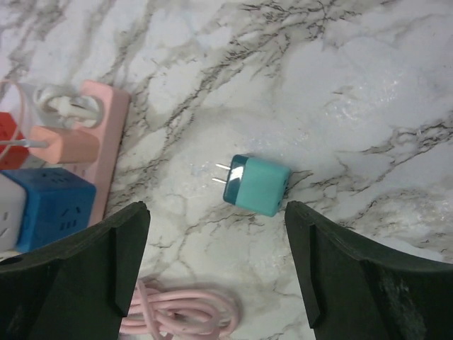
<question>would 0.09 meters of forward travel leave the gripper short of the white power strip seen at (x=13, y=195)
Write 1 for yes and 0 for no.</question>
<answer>0</answer>
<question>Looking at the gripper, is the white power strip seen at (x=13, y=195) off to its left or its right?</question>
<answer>In this image, the white power strip seen at (x=13, y=195) sits on the gripper's left.</answer>
